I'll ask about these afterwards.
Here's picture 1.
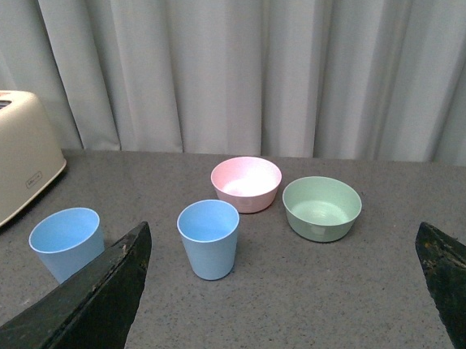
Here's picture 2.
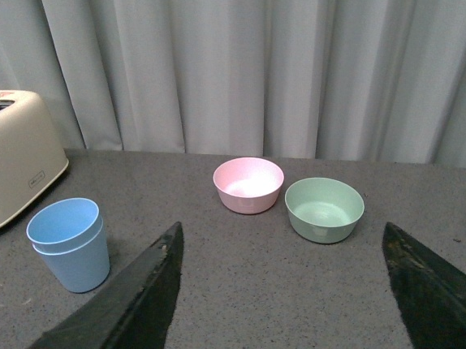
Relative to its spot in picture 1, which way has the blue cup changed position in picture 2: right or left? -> left
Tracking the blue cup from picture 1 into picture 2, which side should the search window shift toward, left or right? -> left
